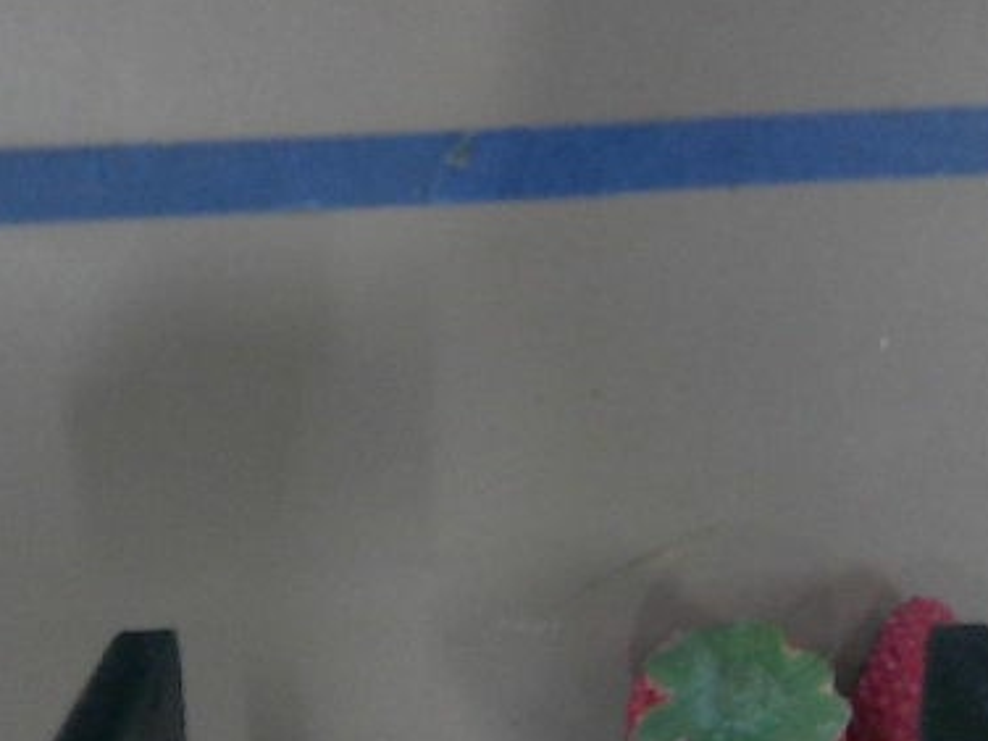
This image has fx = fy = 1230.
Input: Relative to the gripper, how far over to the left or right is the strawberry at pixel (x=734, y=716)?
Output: Right 26 millimeters
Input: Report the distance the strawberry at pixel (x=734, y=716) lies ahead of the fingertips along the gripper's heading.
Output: Around 7 millimeters
